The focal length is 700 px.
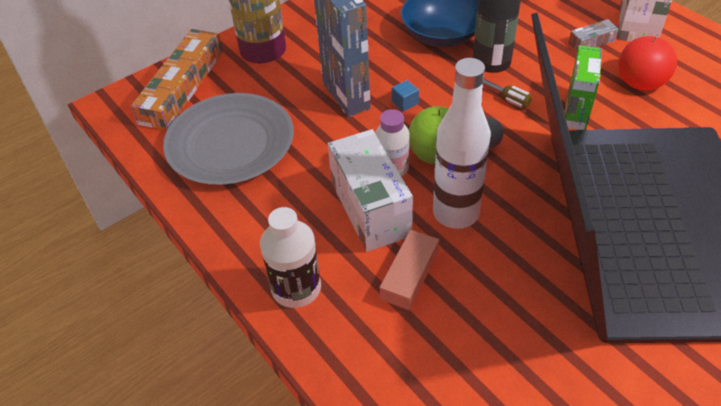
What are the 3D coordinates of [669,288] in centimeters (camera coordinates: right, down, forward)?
(35.1, 9.7, 79.6)

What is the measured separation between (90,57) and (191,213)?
667 mm

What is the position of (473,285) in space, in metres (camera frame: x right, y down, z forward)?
(0.133, 0.097, 0.826)

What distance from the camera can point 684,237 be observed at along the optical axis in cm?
84.2

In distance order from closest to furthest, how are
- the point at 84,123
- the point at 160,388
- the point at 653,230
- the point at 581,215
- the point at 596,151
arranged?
the point at 581,215
the point at 653,230
the point at 596,151
the point at 84,123
the point at 160,388

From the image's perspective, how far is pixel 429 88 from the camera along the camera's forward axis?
3.470ft

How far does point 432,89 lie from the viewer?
3.465ft

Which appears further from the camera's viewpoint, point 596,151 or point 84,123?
point 84,123

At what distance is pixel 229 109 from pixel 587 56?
51.1 cm

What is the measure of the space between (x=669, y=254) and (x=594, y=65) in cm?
27.6

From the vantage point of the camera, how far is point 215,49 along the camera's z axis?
110.7 centimetres

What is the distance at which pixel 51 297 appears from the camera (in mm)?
1585

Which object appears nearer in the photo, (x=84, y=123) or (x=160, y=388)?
(x=84, y=123)

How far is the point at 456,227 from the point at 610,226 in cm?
18.6

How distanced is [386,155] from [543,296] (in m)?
0.25

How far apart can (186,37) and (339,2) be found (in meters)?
0.32

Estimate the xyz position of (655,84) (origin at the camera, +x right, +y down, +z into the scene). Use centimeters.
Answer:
(42.1, -16.8, 100.0)

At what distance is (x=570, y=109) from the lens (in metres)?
0.96

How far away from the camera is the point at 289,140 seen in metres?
0.97

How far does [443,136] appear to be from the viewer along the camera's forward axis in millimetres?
783

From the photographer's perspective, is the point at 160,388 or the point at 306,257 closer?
the point at 306,257

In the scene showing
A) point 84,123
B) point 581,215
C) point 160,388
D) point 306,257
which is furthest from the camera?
point 160,388

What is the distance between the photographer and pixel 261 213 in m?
0.91
